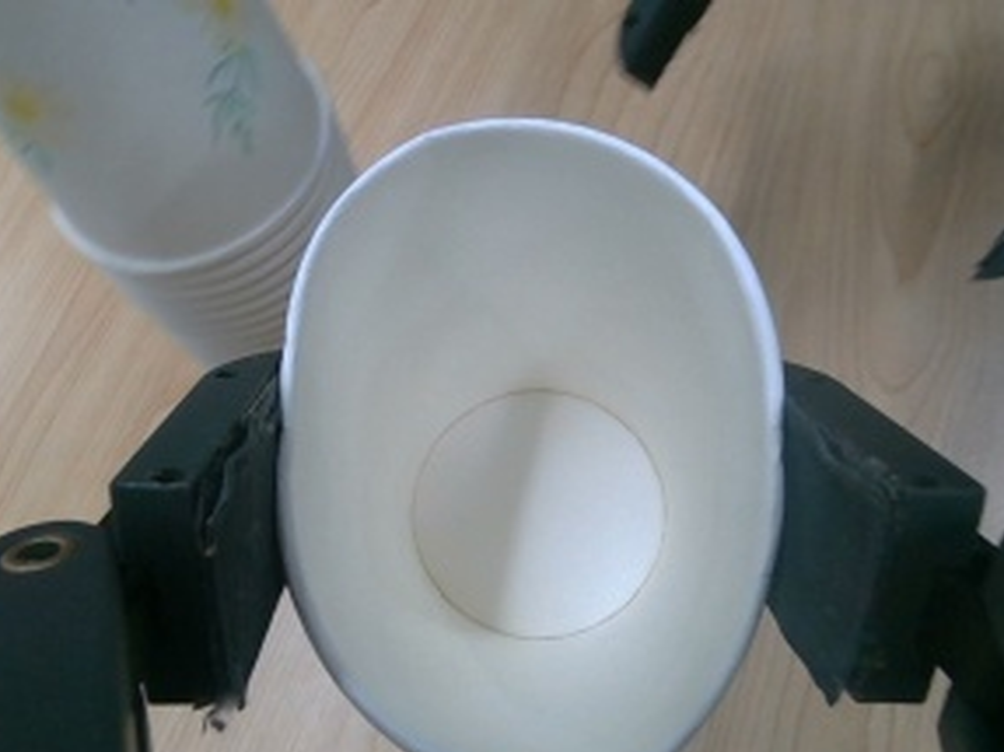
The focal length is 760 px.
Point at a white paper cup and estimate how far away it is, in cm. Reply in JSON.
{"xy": [529, 376], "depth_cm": 14.6}
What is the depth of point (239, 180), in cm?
16.2
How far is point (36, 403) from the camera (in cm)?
27.8
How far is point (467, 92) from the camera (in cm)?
30.6
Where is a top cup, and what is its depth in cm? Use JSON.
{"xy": [141, 96], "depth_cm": 13.8}
